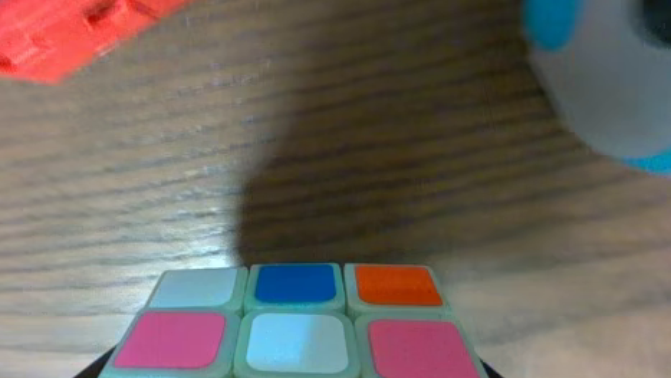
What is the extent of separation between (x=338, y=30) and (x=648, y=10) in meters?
0.065

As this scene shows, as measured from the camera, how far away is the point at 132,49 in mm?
117

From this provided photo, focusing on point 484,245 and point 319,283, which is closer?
point 319,283

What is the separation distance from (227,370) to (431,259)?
0.223 ft

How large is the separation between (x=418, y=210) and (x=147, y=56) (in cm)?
8.0

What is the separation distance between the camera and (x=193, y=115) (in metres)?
0.119

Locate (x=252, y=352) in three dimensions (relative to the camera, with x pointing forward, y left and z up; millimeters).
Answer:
(70, 13, -25)

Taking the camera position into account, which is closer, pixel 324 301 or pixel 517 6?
pixel 324 301

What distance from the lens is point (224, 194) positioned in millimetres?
121

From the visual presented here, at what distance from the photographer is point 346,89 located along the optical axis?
0.116m

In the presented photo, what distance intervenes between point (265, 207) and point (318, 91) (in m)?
0.033

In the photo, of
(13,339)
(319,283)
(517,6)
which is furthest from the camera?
(13,339)

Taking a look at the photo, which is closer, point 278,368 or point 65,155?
point 278,368

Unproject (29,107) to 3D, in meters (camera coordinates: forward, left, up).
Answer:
(0.121, 0.084, 0.023)

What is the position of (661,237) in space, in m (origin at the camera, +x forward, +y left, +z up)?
(0.117, -0.077, -0.012)

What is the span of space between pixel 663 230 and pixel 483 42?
2.43 inches

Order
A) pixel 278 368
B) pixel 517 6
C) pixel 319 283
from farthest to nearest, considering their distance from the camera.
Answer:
pixel 517 6 → pixel 319 283 → pixel 278 368

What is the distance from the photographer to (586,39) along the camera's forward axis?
0.247 ft

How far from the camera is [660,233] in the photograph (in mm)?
116

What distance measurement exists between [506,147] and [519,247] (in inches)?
0.99

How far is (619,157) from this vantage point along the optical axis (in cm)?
8.2

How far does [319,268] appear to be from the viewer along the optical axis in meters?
0.094

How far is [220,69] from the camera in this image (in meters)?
0.116
